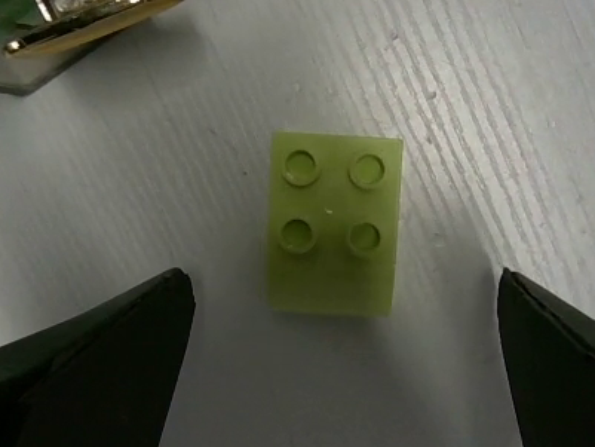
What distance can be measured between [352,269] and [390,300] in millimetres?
14

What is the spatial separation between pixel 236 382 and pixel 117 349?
0.062 metres

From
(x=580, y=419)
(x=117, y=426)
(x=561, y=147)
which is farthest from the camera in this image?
(x=561, y=147)

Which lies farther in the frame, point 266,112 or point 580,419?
point 266,112

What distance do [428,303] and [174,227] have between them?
0.073 metres

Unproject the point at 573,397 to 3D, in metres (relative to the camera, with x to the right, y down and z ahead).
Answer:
(0.045, 0.029, 0.091)

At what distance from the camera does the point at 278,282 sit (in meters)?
0.143

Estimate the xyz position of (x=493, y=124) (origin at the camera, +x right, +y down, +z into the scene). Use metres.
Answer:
(0.053, -0.027, 0.153)

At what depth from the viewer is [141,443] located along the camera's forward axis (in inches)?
4.81

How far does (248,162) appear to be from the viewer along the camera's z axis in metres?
0.161

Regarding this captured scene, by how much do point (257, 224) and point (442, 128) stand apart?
5.7 cm

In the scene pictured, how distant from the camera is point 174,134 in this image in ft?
0.534

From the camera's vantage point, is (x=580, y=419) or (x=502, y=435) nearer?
(x=580, y=419)

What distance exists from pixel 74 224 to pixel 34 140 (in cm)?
2.5

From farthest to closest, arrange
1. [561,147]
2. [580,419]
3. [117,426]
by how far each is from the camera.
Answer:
[561,147] > [117,426] > [580,419]

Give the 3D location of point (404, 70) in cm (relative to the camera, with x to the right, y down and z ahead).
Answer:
(2.9, -4.1, 15.4)

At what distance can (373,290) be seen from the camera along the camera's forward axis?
14.1 centimetres

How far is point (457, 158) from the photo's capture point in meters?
0.154

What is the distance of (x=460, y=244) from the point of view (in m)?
0.156

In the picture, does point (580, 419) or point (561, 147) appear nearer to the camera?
point (580, 419)

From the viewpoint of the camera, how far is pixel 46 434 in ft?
0.288

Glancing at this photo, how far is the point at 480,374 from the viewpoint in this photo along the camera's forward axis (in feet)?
0.521

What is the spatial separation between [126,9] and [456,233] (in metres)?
0.097
